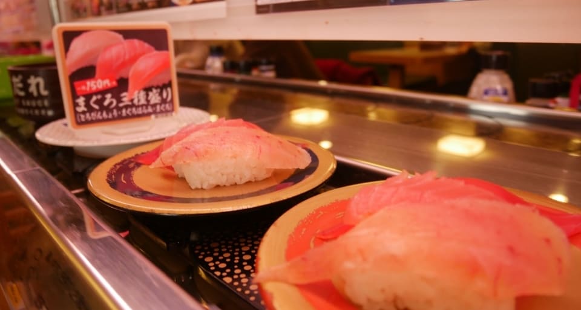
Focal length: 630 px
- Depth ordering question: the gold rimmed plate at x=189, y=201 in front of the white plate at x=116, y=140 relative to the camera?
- yes
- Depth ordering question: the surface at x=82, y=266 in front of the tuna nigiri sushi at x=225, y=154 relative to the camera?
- yes
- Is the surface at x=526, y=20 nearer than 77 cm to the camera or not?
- yes
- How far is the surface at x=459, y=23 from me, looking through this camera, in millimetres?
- It's 446 mm away.
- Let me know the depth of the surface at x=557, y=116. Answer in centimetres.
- The depth is 50.8 cm.
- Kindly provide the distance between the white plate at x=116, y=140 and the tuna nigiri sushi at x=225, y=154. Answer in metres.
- Around 0.143 m.
